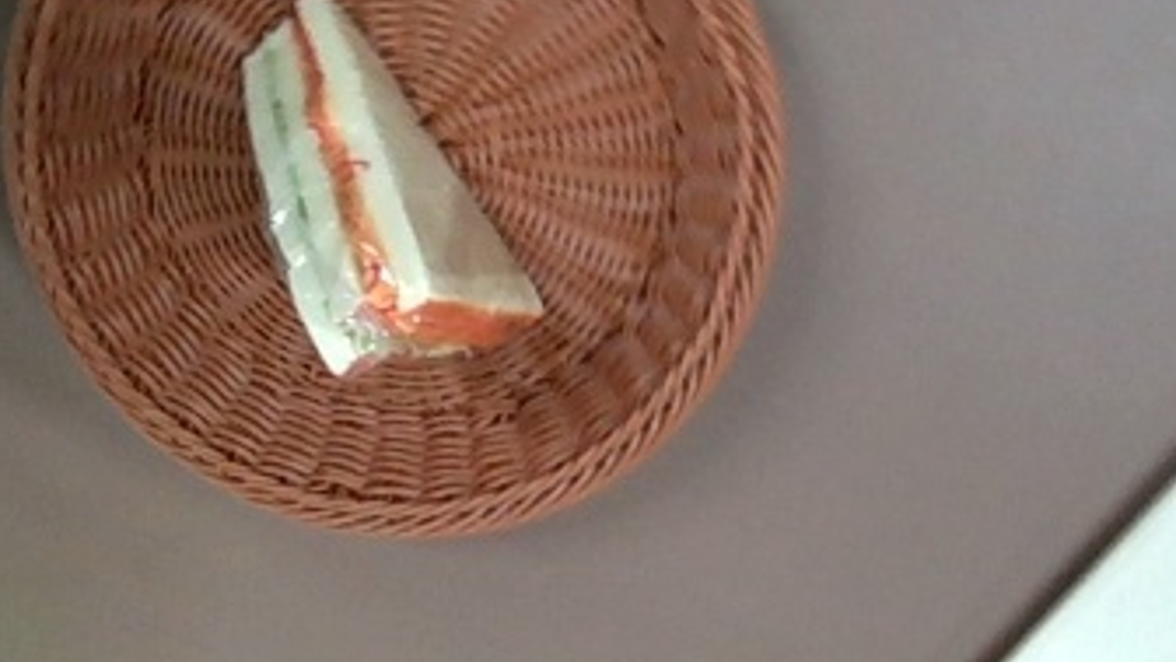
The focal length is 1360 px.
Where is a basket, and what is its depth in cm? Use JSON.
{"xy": [631, 50], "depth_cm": 52.3}
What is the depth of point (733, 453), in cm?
58.2
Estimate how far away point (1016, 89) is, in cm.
52.5
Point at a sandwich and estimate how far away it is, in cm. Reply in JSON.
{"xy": [372, 190], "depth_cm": 46.3}
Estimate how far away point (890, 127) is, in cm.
53.5
